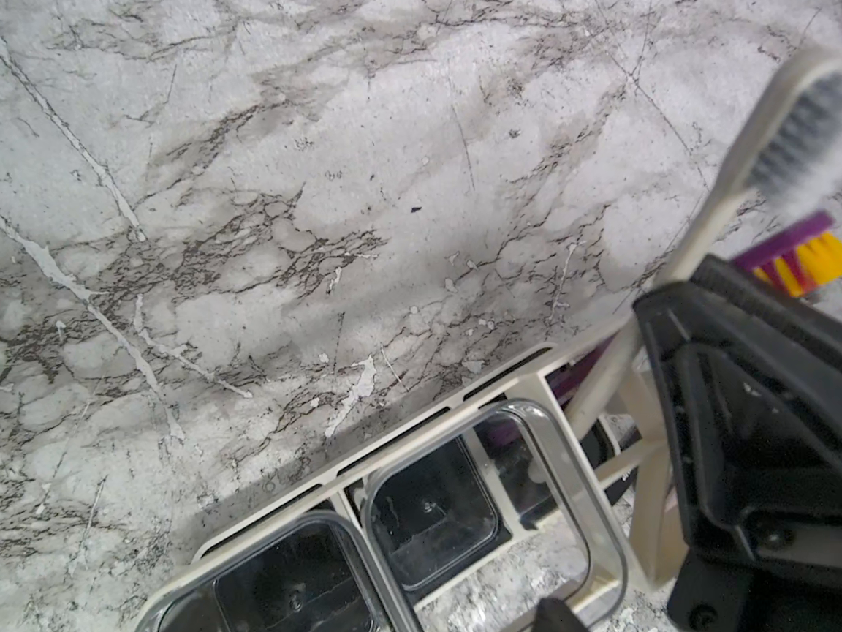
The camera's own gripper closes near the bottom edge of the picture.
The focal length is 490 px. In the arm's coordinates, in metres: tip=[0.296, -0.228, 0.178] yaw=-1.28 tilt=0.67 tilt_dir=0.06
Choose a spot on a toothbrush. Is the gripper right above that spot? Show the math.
Toothbrush: pixel (816, 151)
Where the gripper would land: (330, 548)
Offset right in the picture ≈ 0.078 m
Offset up in the picture ≈ 0.081 m
Picture right, in the arm's axes = (cos(yaw), sin(yaw)) = (cos(-1.28), sin(-1.28)) = (0.287, -0.958)
Picture up, in the arm's axes = (-sin(yaw), cos(yaw)) = (0.958, 0.287)
Move = offset right · picture right + offset up · picture up = 0.078 · (0.287, -0.958) + 0.081 · (0.958, 0.287) = (0.100, -0.051) m
Target = tip + move = (0.296, -0.228) + (0.100, -0.051) = (0.396, -0.279) m
Length of the move = √(0.100² + (-0.051)²) = 0.112 m
Lined up (within 0.02 m)? 0.112 ≥ 0.02, so no
